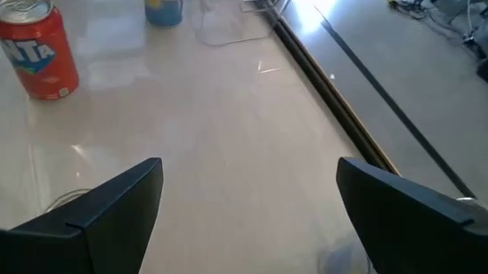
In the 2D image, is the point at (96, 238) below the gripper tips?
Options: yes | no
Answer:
yes
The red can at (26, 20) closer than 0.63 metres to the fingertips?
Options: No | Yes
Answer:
Yes
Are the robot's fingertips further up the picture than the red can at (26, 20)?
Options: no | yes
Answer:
no
